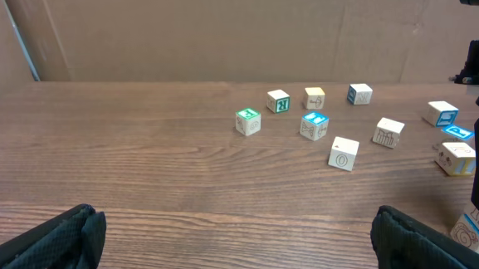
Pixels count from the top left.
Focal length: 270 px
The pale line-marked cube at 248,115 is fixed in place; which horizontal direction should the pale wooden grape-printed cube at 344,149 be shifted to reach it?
Left
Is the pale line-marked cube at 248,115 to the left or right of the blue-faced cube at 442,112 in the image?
Left
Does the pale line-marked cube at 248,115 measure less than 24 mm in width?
No
